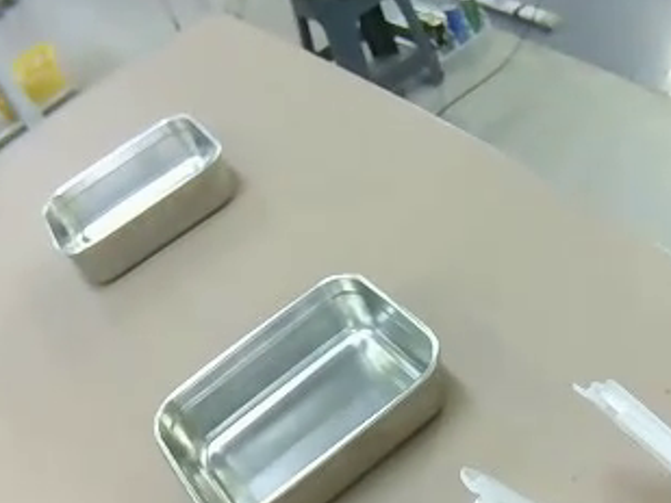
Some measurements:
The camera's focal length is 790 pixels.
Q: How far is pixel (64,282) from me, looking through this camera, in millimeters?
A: about 860 millimeters
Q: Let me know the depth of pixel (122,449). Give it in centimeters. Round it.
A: about 63 centimeters
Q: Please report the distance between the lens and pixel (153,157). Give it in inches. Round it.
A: about 36 inches
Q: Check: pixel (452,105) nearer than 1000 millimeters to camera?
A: nope
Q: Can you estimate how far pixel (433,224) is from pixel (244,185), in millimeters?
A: about 249 millimeters
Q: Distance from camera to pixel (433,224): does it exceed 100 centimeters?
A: nope
